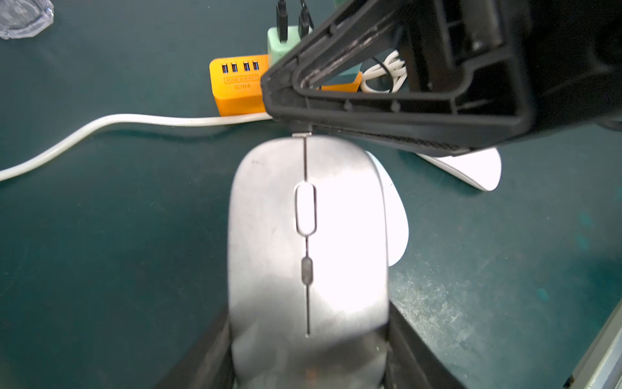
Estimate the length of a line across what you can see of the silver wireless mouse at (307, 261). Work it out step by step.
Physical size ≈ 5.6 cm
Endpoints: (228, 263), (387, 261)
Size in the image = √((387 − 228)² + (263 − 261)²) = 159 px
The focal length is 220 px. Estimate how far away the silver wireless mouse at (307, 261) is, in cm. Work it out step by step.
Distance = focal length × physical size ÷ size in the image = 220 × 5.6 ÷ 159 = 7.7 cm
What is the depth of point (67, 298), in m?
0.167
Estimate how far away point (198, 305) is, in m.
0.177
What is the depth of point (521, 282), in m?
0.215
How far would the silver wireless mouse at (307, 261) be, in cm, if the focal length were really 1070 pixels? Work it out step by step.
Distance = focal length × physical size ÷ size in the image = 1070 × 5.6 ÷ 159 = 37.7 cm
